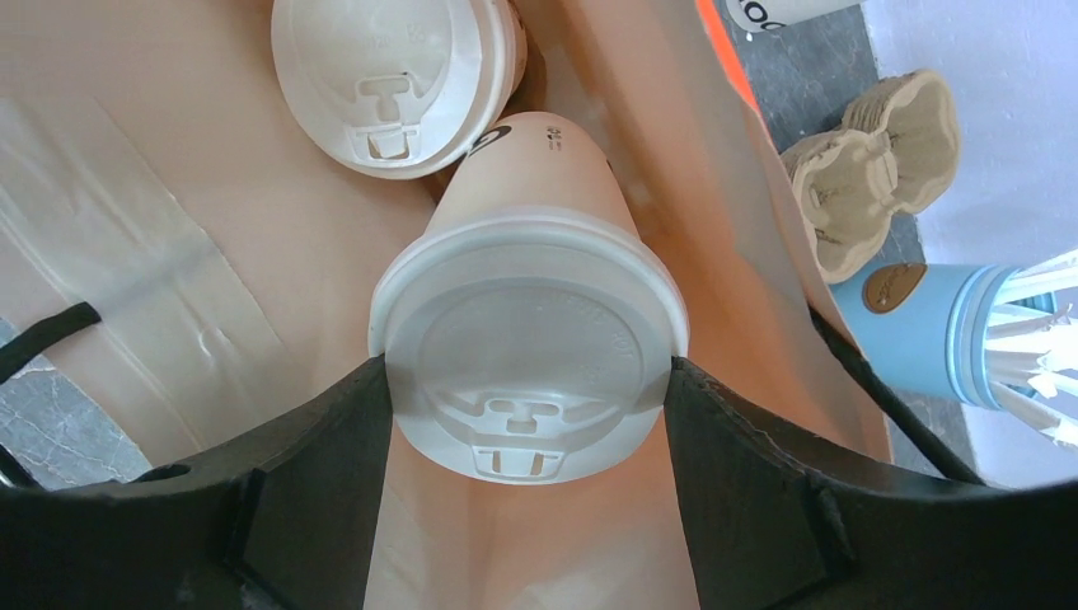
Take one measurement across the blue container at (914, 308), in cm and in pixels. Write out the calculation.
Real span ≈ 9.6 cm
Edge pixels: (911, 390), (927, 266)
Span in pixels = √((927 - 911)² + (390 - 266)²) = 125 px
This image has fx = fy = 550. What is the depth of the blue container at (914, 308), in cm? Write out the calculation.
Depth = focal length × real span / span in pixels = 550 × 9.6 / 125 = 42.2 cm
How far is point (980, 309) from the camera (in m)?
0.367
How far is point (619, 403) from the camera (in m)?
0.149
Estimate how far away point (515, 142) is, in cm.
19.2
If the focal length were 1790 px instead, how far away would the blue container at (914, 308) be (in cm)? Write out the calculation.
Depth = focal length × real span / span in pixels = 1790 × 9.6 / 125 = 137.5 cm
